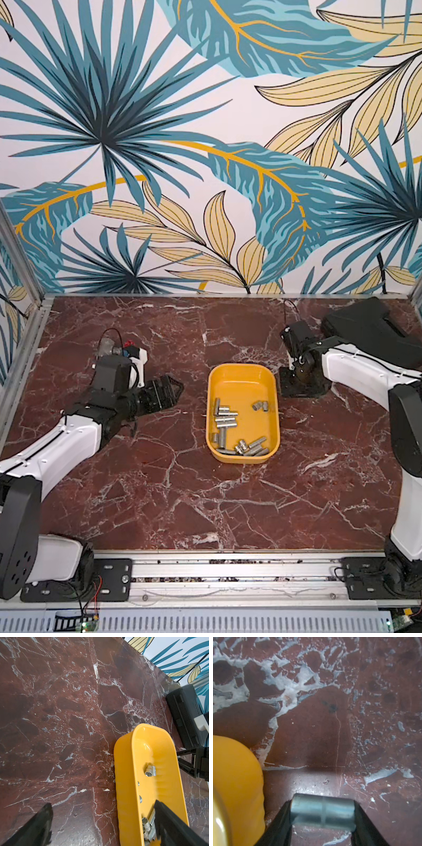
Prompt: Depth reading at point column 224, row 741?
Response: 103 millimeters.

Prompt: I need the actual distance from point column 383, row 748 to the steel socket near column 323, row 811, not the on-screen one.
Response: 80 millimeters.

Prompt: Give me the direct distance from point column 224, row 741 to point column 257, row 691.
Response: 51 millimeters.

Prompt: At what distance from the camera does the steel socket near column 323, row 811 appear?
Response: 83 millimeters.

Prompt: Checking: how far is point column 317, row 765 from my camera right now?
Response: 123 millimeters.

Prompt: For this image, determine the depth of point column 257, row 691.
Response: 114 millimeters.

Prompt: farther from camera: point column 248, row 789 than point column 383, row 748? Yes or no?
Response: No.

